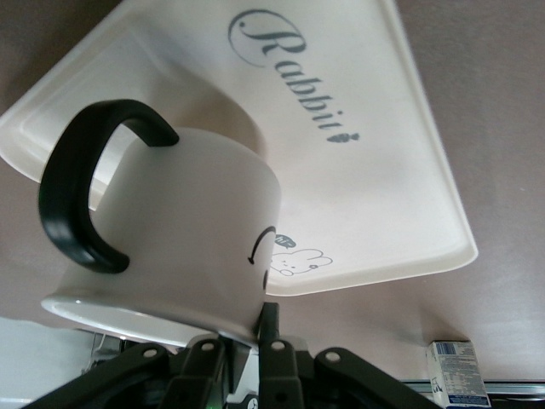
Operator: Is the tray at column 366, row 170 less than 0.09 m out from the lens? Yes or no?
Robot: no
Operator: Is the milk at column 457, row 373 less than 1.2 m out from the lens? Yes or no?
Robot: yes
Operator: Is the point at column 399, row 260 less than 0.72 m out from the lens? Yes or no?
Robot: yes
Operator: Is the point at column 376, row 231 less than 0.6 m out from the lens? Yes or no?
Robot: yes
